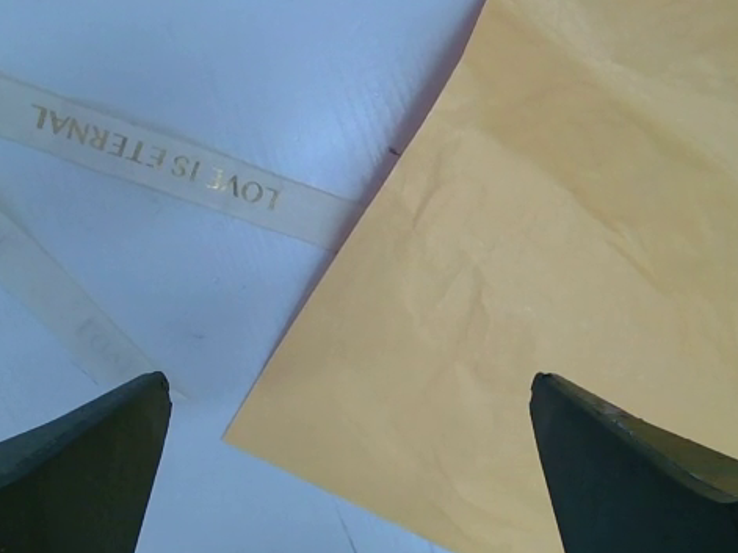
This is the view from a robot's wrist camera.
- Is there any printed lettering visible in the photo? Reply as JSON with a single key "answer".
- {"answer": "yes"}
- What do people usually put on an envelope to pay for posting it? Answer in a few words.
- A postage stamp
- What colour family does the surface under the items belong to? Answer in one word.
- Blue
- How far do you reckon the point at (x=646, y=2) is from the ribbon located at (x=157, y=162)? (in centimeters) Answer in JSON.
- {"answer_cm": 23.6}
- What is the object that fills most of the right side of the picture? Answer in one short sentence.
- It is a creased tan sheet that looks like paper.
